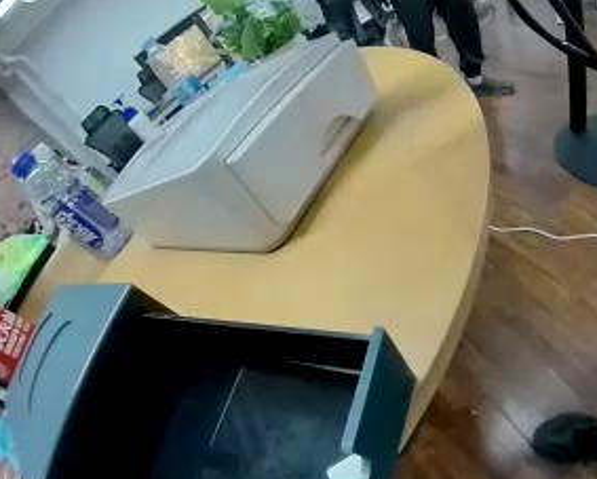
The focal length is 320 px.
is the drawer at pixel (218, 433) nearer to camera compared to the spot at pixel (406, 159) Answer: Yes.
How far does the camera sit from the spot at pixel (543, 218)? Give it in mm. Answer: I'd say 1003 millimetres.
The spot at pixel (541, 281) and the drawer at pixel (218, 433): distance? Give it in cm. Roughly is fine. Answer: Just about 109 centimetres.
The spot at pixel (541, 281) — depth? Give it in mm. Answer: 855 millimetres or so.
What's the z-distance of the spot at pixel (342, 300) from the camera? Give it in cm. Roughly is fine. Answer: Depth: 17 centimetres.
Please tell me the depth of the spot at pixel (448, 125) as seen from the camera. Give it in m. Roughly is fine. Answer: About 0.23 metres.
